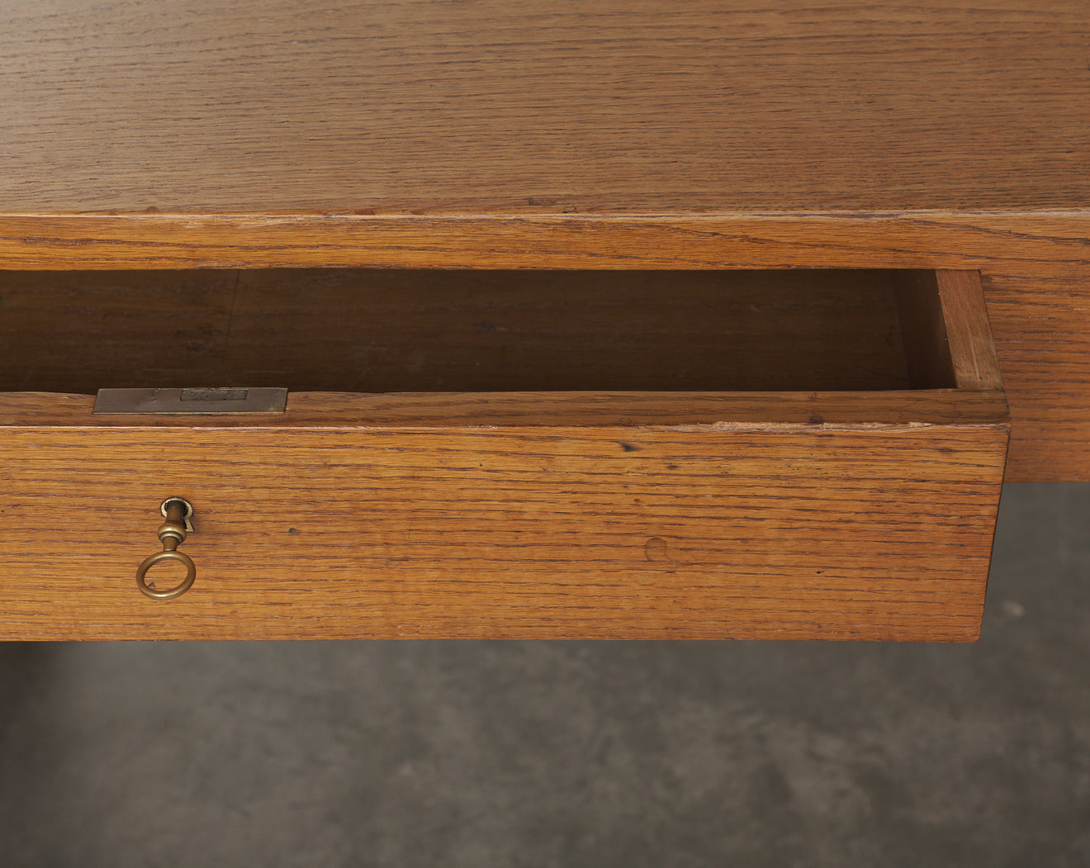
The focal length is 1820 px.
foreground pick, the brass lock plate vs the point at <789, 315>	The brass lock plate
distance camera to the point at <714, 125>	700 mm
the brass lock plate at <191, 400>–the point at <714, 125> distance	224 mm
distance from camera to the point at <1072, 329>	726 mm
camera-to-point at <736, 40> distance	739 mm
